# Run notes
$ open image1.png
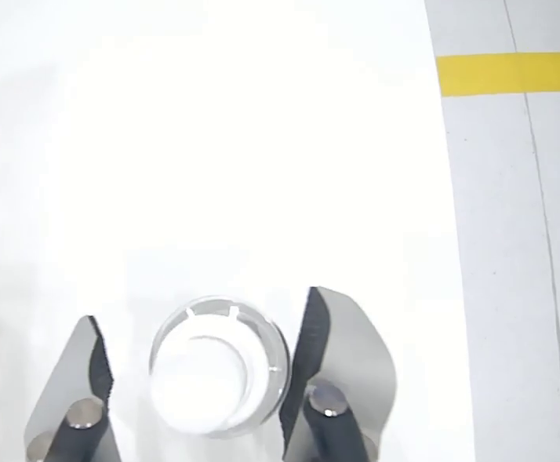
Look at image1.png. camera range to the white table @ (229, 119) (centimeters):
21
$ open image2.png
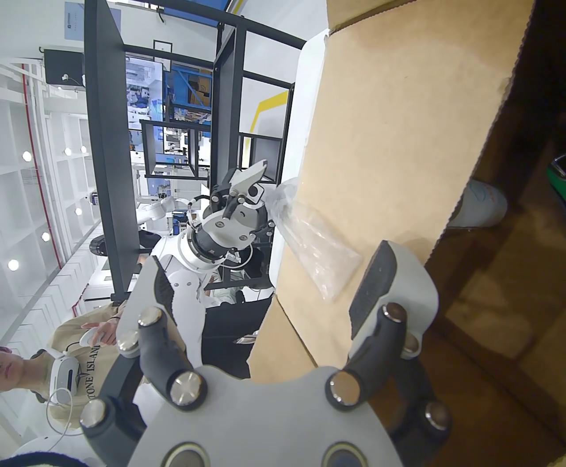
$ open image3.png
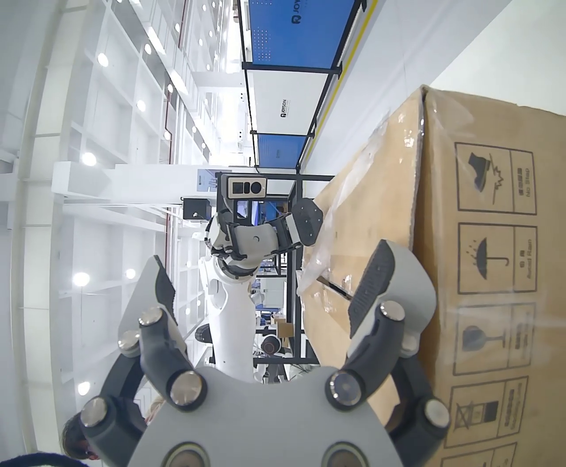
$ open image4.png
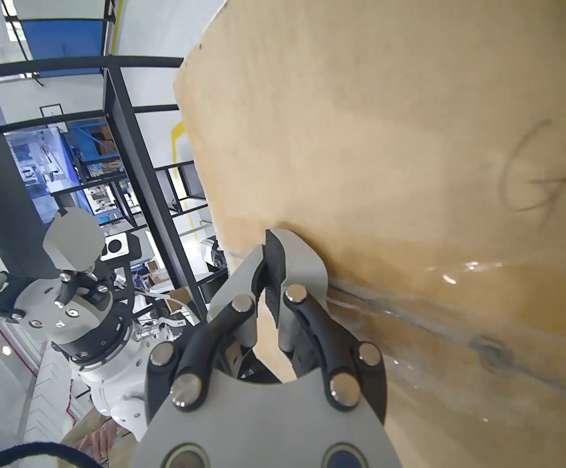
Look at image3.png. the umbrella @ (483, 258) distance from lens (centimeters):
9
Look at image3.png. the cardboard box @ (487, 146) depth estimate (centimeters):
10
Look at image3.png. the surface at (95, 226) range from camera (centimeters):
344
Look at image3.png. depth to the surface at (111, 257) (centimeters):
373
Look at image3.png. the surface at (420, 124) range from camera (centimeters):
10
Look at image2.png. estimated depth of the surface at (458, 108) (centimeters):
8
